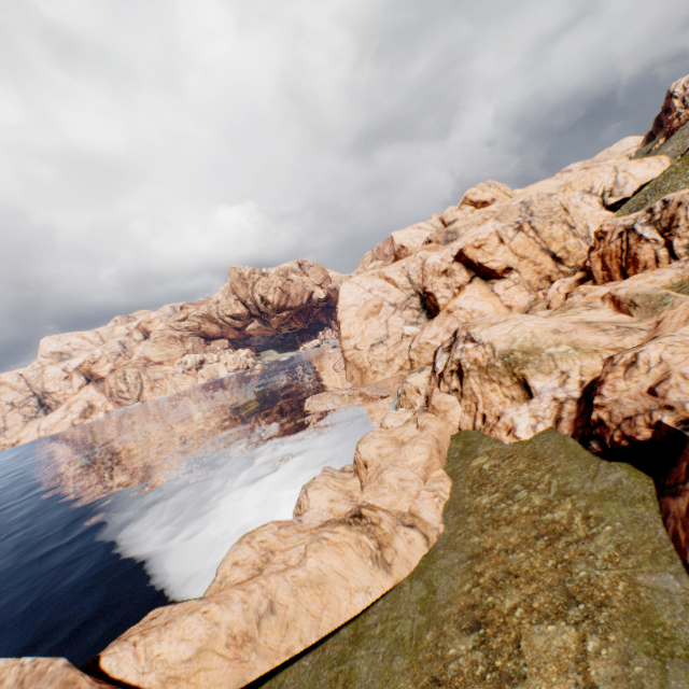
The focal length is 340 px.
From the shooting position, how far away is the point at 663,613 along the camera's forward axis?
9.00 m

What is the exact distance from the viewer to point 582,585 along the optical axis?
1072 cm

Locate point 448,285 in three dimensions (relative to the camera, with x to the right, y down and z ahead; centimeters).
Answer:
(1850, -1045, 6134)

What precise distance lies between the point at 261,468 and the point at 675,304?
124ft

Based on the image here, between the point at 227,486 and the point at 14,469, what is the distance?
75.0 meters

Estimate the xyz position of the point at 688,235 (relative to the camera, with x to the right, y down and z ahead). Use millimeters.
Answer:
(33198, -10546, 33250)

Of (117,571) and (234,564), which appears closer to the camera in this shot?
(234,564)

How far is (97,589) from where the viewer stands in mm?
23297

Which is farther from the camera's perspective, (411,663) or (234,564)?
(234,564)

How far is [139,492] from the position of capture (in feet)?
129

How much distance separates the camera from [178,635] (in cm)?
1094

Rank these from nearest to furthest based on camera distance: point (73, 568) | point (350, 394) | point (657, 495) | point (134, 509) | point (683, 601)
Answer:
point (683, 601)
point (657, 495)
point (73, 568)
point (134, 509)
point (350, 394)

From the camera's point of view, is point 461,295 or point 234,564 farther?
point 461,295

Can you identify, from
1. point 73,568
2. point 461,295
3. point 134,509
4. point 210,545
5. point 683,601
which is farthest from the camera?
point 461,295

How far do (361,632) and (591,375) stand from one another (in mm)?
16713

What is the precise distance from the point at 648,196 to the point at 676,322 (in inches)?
2120

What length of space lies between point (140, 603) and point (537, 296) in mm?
57937

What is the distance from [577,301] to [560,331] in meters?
12.3

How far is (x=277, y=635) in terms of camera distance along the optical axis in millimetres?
11727

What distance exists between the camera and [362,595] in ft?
45.0

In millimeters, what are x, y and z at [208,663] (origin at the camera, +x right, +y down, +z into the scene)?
(-4197, 9837, 10617)

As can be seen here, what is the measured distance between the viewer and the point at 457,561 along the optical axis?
1419cm

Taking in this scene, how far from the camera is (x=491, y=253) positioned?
190 feet
